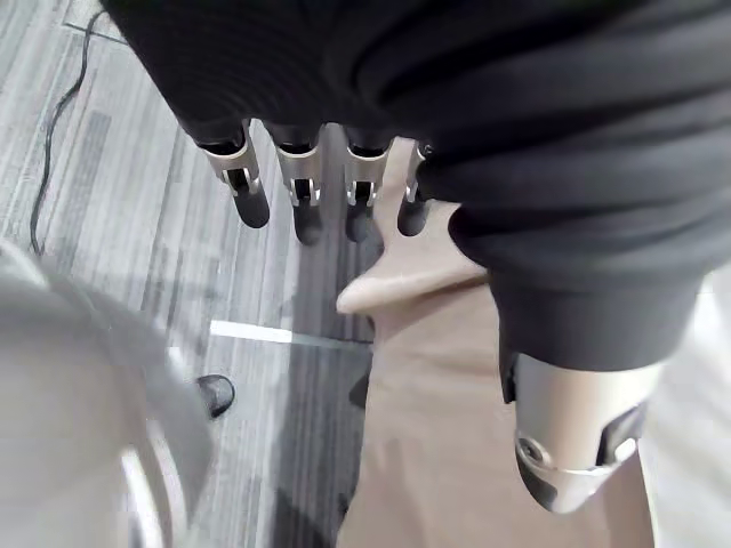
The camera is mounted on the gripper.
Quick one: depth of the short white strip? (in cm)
around 57.1 cm

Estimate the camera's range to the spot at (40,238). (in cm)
around 49.7 cm

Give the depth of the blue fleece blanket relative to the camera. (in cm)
not visible

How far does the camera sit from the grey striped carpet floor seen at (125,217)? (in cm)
around 54.3 cm

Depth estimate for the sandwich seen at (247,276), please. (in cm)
not visible

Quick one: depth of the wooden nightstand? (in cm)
wooden nightstand not found

